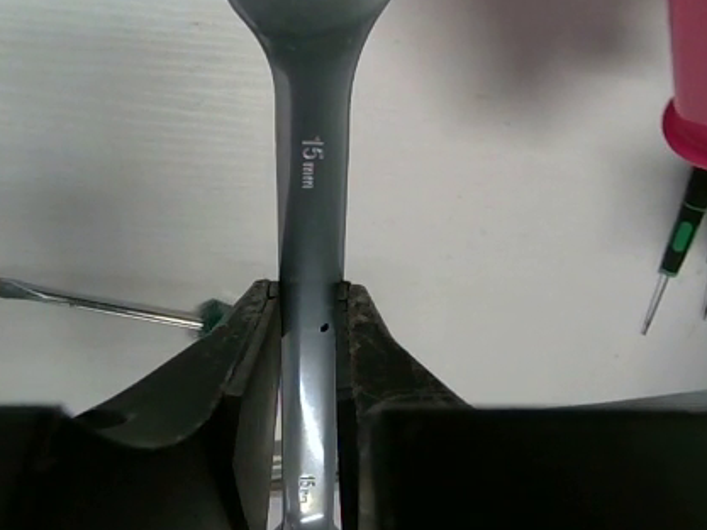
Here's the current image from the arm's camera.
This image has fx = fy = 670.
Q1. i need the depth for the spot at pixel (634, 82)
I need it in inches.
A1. About 14.5 inches.

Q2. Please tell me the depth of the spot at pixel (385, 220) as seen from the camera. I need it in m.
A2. About 0.348 metres.

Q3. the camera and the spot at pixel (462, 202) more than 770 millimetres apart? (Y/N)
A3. N.

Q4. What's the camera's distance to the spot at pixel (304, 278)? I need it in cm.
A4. About 13.8 centimetres.

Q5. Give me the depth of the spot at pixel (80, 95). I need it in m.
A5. About 0.263 metres.

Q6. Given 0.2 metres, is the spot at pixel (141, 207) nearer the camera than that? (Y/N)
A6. N.

